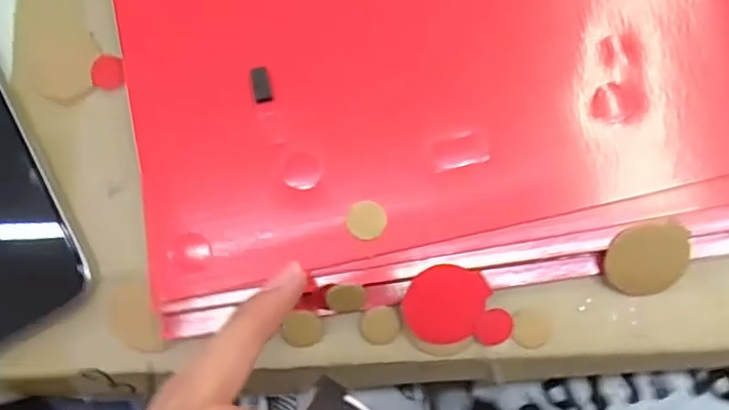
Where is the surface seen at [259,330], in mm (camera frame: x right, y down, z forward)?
(-30, 36, 176)

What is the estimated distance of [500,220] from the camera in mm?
211

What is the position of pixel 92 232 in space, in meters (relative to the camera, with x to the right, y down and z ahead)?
(-0.100, 0.010, 0.226)

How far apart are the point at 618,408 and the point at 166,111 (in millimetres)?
296

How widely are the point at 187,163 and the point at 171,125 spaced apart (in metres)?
0.01

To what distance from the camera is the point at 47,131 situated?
23.3 centimetres

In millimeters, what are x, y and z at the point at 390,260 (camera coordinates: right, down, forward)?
(9, 19, 208)

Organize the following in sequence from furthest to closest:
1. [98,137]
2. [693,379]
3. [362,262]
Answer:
[693,379], [98,137], [362,262]

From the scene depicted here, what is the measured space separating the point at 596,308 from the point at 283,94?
0.437 feet

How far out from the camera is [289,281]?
18.6 centimetres

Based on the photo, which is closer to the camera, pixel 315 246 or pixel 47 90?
pixel 315 246

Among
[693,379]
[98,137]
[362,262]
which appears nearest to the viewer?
[362,262]

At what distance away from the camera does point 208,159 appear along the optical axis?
212mm

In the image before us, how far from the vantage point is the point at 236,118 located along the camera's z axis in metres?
0.21

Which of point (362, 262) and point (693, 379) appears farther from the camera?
point (693, 379)

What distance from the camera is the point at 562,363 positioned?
21.7 cm

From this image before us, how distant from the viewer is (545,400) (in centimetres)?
38.1

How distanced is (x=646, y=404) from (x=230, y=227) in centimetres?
26.9

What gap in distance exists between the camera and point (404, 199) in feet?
0.69

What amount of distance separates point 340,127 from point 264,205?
3.8cm

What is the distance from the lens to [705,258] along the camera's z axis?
0.697ft

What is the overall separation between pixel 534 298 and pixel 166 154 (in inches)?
5.42

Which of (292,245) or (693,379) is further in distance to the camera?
(693,379)
